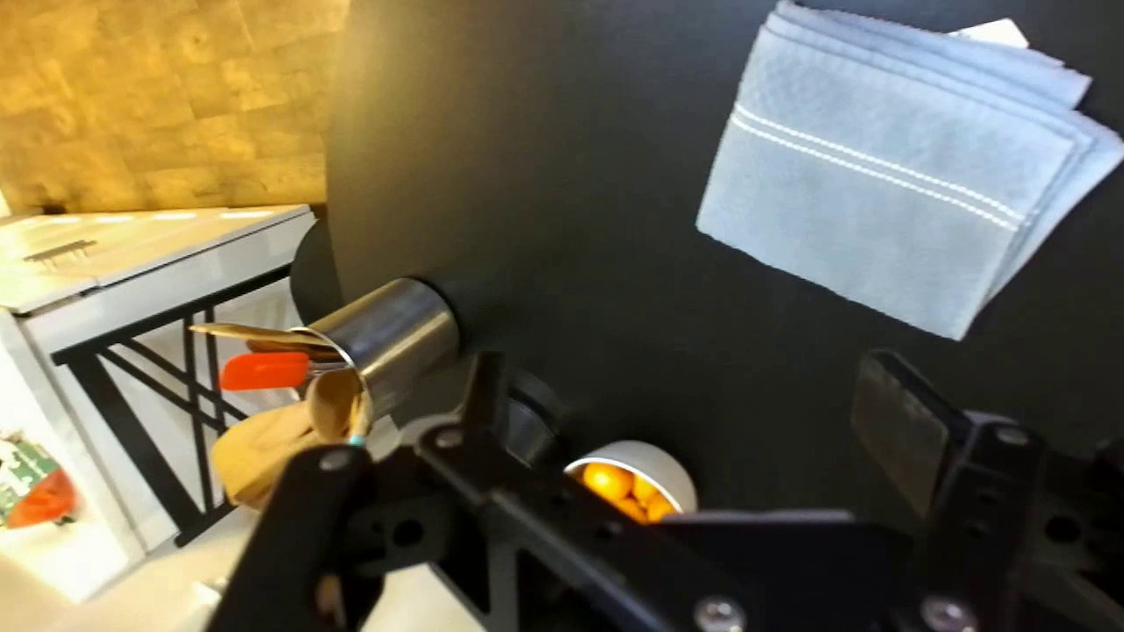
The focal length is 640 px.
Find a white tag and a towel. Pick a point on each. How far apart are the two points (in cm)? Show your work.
White tag: pixel (997, 32), depth ≈ 40.6 cm
Towel: pixel (911, 156), depth ≈ 43.8 cm
Difference in the image plane ≈ 8.0 cm
Depth difference = 43.8 − 40.6 = 3.2 cm
Straight-line distance = √(difference in the image plane² + depth difference²) = √(8.0² + 3.2²) = 8.6 cm
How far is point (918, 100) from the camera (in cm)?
42.0
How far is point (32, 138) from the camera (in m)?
2.91
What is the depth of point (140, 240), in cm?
183.5
